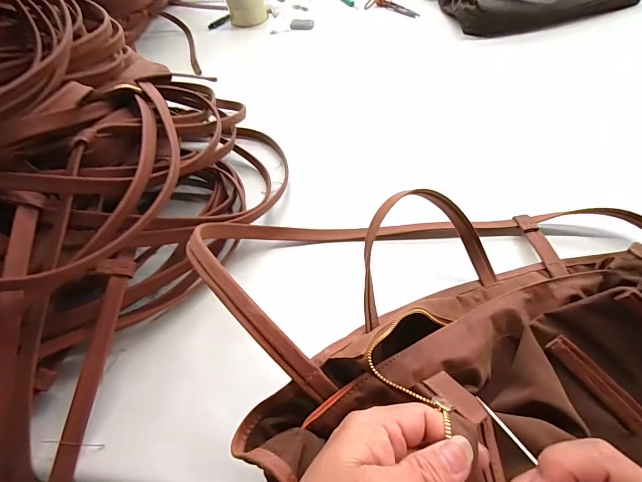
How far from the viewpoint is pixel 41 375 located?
299 mm

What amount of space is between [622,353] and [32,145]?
22.29 inches

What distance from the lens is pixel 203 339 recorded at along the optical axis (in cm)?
36.0

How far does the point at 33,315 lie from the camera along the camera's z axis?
30.3 cm

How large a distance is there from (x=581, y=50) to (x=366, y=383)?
82.3 cm

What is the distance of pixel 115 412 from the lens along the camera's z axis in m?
0.301

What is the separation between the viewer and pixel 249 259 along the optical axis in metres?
0.428

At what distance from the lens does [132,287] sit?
347mm

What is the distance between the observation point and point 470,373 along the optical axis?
253 millimetres

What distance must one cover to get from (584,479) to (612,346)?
0.141 metres

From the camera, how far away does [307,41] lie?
80.6 cm

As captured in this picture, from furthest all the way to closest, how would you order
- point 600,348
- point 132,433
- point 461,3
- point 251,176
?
1. point 461,3
2. point 251,176
3. point 132,433
4. point 600,348

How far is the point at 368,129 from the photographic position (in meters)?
0.790

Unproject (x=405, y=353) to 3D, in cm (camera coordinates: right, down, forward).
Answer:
(6.1, 8.1, 25.1)

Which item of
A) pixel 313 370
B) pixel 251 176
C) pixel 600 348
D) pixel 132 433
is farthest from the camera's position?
pixel 251 176

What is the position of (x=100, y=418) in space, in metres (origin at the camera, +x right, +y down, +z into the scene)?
(-0.189, 0.152, 0.297)

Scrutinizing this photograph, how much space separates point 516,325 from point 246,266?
0.292m

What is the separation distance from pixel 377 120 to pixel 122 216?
607 mm

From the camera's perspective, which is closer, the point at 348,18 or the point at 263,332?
the point at 263,332

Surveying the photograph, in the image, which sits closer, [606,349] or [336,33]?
[606,349]

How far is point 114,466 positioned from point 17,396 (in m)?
0.097

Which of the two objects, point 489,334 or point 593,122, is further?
point 593,122

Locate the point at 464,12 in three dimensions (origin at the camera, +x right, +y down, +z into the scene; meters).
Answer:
(0.297, -0.473, 0.718)
